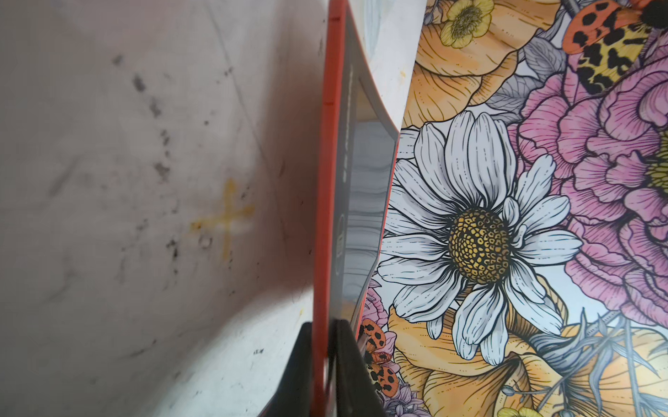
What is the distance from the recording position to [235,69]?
0.237ft

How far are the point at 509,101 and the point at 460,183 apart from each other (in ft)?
0.374

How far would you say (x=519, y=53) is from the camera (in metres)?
0.304

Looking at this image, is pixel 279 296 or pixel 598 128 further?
pixel 598 128

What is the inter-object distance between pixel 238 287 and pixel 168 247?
1.46 inches

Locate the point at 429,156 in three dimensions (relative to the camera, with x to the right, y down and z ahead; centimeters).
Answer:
(14.4, -7.4, 36.6)

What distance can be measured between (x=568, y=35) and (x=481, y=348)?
1.321ft

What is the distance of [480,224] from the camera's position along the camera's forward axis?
1.150ft

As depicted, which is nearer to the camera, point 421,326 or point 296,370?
point 296,370

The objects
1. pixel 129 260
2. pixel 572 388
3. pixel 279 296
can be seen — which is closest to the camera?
pixel 129 260

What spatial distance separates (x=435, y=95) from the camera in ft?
1.152

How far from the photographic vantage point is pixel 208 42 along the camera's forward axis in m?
0.063

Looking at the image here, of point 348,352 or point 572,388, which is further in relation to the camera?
point 572,388

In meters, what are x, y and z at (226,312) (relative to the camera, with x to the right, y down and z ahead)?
(-0.043, 0.038, 0.094)

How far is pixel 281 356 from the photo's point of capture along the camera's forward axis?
14.7 cm

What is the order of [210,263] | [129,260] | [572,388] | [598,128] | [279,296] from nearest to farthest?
[129,260]
[210,263]
[279,296]
[598,128]
[572,388]

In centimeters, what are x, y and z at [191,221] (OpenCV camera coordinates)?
(-4.3, 0.4, 7.2)

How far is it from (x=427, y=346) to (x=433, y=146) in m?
0.306

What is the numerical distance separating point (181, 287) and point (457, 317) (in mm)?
413

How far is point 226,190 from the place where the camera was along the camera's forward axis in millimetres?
80

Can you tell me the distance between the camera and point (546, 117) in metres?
0.303

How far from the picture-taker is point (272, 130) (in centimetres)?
9.3
